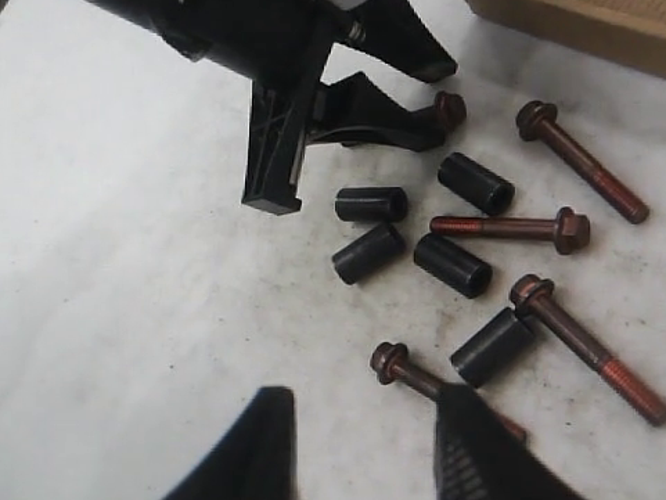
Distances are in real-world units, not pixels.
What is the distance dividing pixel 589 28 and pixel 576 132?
4.5 centimetres

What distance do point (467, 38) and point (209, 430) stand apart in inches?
9.74

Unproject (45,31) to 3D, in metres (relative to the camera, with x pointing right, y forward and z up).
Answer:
(-0.259, 0.628, 0.197)

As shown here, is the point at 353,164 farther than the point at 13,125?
No

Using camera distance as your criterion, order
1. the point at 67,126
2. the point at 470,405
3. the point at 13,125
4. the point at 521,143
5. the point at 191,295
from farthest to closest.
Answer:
the point at 13,125 → the point at 67,126 → the point at 191,295 → the point at 521,143 → the point at 470,405

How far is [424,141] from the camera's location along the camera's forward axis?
1.082 feet

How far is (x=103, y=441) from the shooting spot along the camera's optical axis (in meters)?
0.404

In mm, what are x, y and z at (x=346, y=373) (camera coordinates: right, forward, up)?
(7, 327, -59)

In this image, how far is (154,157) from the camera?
1.548 feet

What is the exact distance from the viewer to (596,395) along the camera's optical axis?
0.261 m

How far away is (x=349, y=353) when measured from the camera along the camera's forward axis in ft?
1.084

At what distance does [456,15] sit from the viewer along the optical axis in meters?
0.365

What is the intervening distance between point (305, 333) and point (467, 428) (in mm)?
255

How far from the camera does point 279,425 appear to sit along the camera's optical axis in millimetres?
99

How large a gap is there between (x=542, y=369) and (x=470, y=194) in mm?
84

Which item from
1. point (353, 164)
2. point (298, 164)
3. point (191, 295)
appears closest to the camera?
point (298, 164)

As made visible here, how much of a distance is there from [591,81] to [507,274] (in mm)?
98

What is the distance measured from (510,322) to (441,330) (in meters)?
0.041

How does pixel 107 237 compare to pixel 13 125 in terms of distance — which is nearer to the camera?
pixel 107 237

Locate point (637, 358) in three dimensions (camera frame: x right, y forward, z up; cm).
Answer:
(11.7, 25.7, -4.2)

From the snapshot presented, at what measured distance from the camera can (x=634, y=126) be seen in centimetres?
28.8

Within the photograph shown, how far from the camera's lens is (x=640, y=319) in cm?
26.1

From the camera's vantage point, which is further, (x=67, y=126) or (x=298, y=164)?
(x=67, y=126)
